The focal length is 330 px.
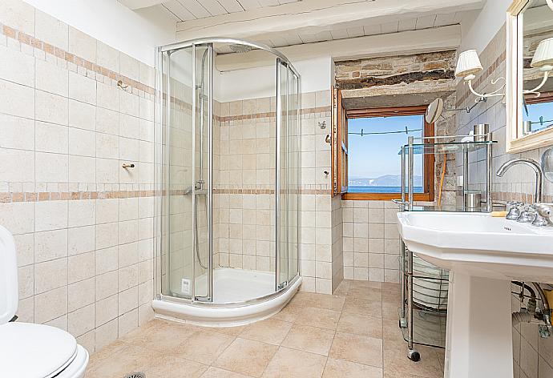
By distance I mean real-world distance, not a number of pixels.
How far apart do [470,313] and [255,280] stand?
6.67ft

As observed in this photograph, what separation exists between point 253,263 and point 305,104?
1.59 metres

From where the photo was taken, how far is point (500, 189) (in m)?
1.97

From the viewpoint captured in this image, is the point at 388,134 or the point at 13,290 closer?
the point at 13,290

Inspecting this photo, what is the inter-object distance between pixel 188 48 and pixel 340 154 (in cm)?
155

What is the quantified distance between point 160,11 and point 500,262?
9.09 feet

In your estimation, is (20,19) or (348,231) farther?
(348,231)

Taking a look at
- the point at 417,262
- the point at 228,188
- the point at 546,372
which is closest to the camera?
the point at 546,372

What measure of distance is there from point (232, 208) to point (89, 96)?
155cm

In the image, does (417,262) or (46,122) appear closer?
(46,122)

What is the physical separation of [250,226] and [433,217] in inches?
71.8

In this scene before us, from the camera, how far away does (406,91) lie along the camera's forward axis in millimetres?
3045

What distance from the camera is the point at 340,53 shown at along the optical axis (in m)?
3.04

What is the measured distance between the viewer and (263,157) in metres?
3.02

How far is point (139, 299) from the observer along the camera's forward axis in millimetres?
2324

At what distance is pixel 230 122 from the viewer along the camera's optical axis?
124 inches

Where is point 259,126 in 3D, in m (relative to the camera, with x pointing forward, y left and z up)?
(3.08, 0.16, 0.59)

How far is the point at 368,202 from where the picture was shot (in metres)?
3.41

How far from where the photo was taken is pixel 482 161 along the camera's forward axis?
6.93 feet

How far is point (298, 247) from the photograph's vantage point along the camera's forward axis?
304cm

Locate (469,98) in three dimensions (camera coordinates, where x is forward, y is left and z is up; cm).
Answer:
(253, -149, 70)

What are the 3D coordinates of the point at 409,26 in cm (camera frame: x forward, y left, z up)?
(280, -114, 139)

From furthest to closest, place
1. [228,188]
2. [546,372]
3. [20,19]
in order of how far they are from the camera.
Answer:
1. [228,188]
2. [20,19]
3. [546,372]
